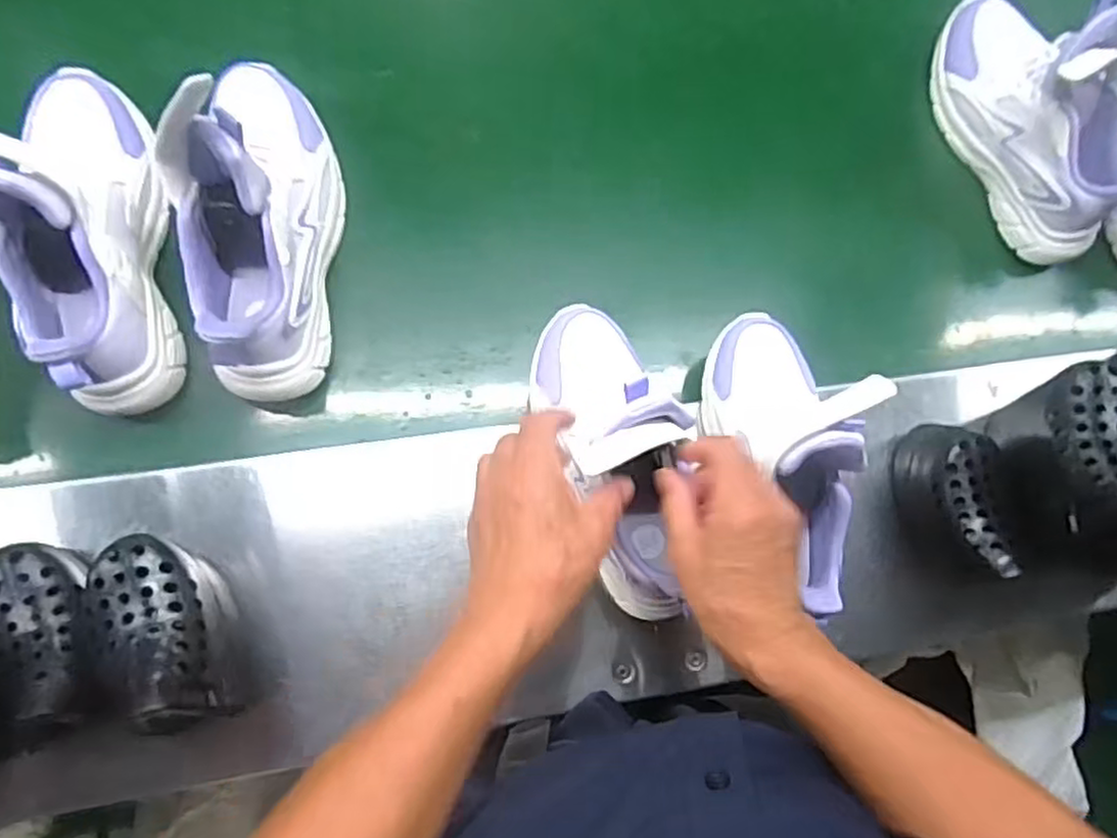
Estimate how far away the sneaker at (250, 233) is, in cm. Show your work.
Opposite edges: (226, 67), (300, 399)
Real size across the view ≈ 24.2 cm
Size in pixels = √((300 - 226)² + (399 - 67)²) = 340 px
Focal length ≈ 720 px
Distance = focal length × real size / size in pixels = 720 × 24.2 / 340 = 51.2 cm
